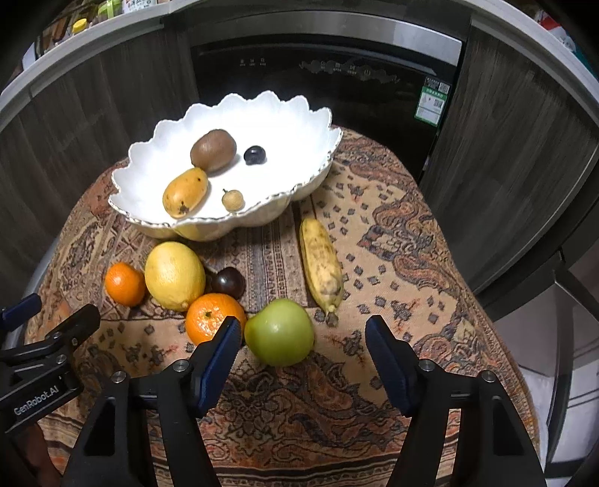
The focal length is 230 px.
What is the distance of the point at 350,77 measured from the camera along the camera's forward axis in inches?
12.38

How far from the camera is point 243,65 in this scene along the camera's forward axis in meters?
0.363

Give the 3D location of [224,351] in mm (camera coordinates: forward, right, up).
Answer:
(90, -34, -40)

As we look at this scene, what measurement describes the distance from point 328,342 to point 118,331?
0.677ft

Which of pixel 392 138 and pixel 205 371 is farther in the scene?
pixel 392 138

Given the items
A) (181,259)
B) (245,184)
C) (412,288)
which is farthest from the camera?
(245,184)

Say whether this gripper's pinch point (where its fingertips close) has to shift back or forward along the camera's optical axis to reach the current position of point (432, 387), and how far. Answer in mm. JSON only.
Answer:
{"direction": "back", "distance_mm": 69}

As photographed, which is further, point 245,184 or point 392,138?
point 392,138

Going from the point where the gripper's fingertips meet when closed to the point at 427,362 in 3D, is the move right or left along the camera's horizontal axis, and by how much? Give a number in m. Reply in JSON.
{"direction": "right", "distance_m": 0.047}

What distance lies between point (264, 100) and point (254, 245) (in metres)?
0.247

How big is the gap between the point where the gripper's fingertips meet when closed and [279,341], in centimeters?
2.5

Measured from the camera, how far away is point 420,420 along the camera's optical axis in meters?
0.048

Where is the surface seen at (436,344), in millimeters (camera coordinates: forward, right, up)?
(168, 117, -75)

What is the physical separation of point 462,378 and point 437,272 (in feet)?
0.545

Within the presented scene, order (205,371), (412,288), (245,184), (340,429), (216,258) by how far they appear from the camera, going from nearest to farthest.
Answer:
(205,371) → (340,429) → (412,288) → (216,258) → (245,184)

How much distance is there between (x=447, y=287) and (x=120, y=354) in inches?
13.00

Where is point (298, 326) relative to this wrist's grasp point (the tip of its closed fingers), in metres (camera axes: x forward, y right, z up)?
(0.016, -0.004, -0.008)

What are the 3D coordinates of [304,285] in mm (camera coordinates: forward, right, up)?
(203, 2, -24)

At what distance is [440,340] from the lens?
0.557 ft

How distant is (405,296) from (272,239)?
140 millimetres

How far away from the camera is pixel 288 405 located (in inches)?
5.82

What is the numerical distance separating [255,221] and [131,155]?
0.773 feet

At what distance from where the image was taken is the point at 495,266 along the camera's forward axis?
459 mm

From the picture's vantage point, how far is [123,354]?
15.7 centimetres

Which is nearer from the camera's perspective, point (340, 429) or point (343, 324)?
point (340, 429)

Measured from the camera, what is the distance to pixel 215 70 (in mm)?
393

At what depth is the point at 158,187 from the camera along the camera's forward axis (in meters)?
0.258
